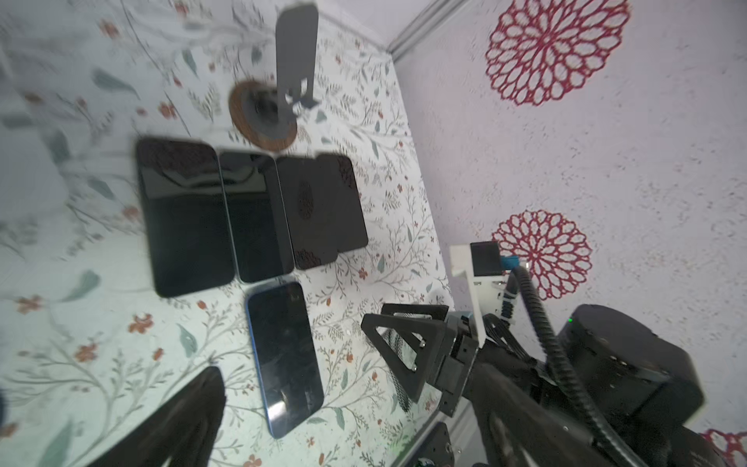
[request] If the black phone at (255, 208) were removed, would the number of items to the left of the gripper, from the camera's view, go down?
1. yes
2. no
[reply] 1.
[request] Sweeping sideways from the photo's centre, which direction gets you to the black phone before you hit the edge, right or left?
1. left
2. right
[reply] 1.
